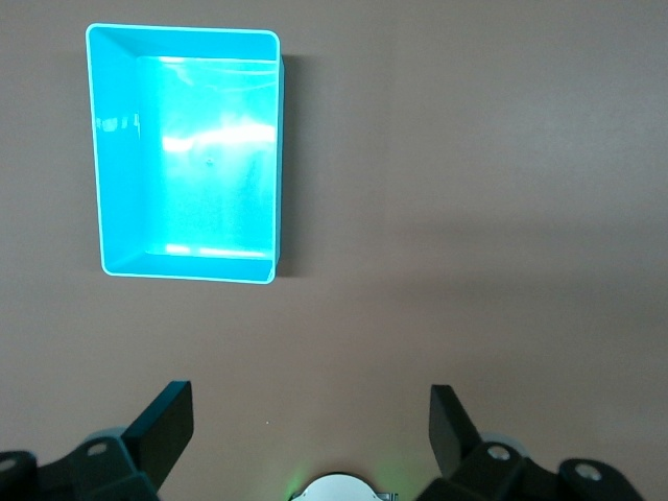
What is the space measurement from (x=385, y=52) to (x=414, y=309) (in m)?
0.393

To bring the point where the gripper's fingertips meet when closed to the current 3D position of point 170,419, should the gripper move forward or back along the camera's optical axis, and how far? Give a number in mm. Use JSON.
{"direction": "back", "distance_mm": 32}

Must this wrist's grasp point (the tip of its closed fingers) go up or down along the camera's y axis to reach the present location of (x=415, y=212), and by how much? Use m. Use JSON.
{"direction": "up", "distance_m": 0.128}

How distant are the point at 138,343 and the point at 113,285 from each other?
0.352 ft

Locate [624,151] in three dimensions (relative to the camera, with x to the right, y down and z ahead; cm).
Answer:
(43.2, -15.5, 60.3)

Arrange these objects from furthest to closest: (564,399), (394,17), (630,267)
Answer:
(564,399) > (630,267) > (394,17)

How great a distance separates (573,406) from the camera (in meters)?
0.687

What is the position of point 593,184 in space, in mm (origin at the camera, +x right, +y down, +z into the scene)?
(391, -108, 613)

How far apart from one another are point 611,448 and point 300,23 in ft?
2.838

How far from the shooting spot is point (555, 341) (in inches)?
26.17

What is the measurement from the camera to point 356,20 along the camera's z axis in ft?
1.886

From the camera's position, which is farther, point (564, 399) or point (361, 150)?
point (564, 399)

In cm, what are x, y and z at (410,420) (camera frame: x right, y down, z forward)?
(12.7, 28.6, 69.9)

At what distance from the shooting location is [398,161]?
0.613 meters

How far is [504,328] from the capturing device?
0.662 metres

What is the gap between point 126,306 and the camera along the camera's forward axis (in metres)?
0.668

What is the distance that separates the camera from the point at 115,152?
55.8cm

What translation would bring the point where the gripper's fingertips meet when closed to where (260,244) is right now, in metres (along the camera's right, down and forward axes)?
(-0.112, -0.078, 0.480)

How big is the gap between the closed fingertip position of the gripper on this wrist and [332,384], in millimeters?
547

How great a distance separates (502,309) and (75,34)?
0.772m

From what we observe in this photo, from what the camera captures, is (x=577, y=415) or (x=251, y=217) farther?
(x=577, y=415)

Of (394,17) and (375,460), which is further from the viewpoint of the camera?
(375,460)

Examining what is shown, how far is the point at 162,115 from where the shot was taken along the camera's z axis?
0.608 m

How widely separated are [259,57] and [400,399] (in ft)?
1.917

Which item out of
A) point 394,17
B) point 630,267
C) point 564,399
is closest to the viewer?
point 394,17

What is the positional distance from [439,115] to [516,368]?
43.2cm

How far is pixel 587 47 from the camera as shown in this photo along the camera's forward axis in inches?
22.64
